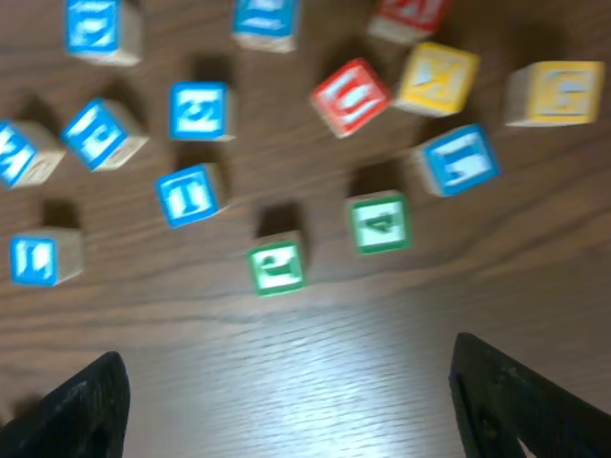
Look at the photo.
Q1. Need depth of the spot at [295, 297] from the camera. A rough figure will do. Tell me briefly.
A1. About 274 millimeters.

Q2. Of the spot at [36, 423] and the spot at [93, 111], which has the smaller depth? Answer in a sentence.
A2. The spot at [36, 423] is closer to the camera.

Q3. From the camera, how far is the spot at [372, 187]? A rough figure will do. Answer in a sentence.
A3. I'd estimate 260 millimeters.

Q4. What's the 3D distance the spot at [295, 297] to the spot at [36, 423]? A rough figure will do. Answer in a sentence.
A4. My estimate is 215 millimeters.

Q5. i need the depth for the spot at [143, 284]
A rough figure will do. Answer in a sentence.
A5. It's roughly 277 millimeters from the lens.

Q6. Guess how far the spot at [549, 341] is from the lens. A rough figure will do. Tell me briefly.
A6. About 272 millimeters.

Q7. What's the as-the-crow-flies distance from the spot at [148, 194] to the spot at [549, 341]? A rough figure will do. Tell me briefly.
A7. Straight line: 275 millimeters.

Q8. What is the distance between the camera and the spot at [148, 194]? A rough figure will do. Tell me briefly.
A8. 266 millimeters.

